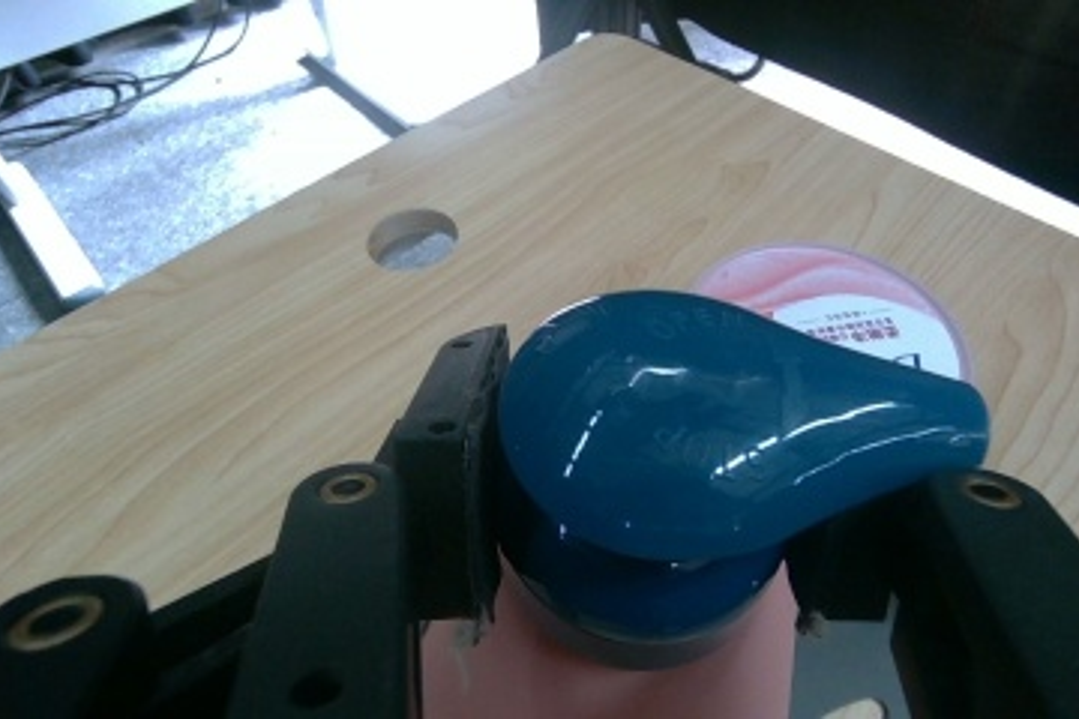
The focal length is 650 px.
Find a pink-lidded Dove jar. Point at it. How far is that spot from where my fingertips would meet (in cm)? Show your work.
Where the fingertips would meet: at (625, 403), depth ≈ 11.4 cm
Pink-lidded Dove jar: at (828, 292), depth ≈ 23.1 cm
Ahead = object depth − fingertip depth = 23.1 − 11.4 = 11.7 cm
Right of the fingertips ≈ 8.2 cm
Down from the fingertips ≈ -3.2 cm
Straight-line distance = √(ahead² + right² + down²) = √(11.7² + 8.2² + (-3.2)²) = 14.6 cm
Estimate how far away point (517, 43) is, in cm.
159.7
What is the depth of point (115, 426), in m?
0.290
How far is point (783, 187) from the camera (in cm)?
38.1
